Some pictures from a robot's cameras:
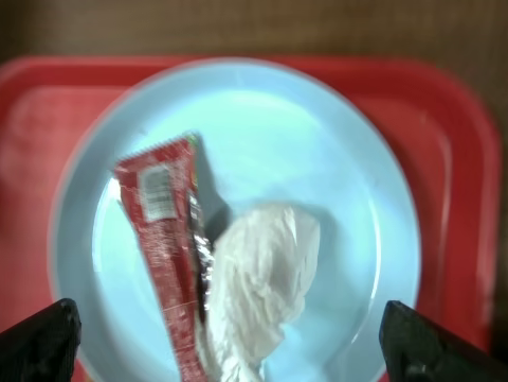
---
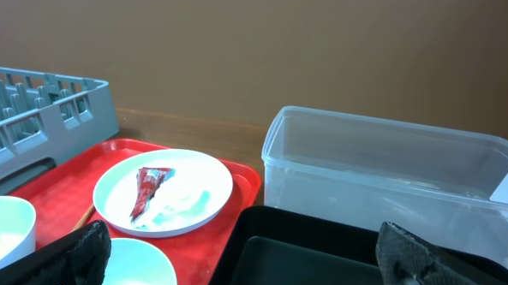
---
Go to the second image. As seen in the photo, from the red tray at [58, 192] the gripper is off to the right.
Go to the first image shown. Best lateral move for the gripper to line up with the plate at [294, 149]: right.
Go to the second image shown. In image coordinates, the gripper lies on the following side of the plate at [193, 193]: right.
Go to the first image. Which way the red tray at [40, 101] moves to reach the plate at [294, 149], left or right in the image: right.
